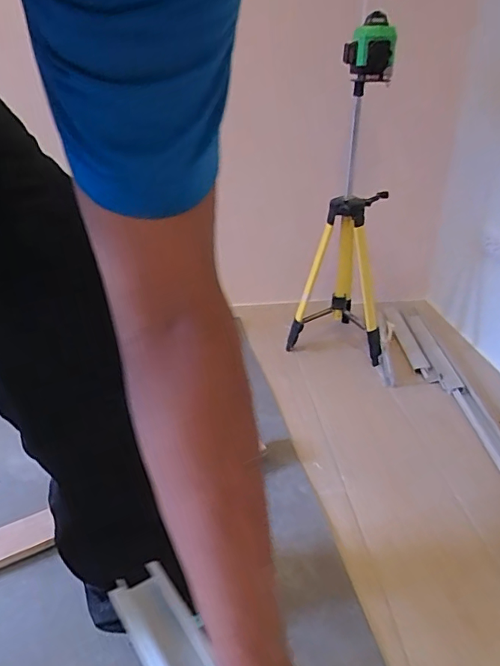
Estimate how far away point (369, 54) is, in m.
0.991
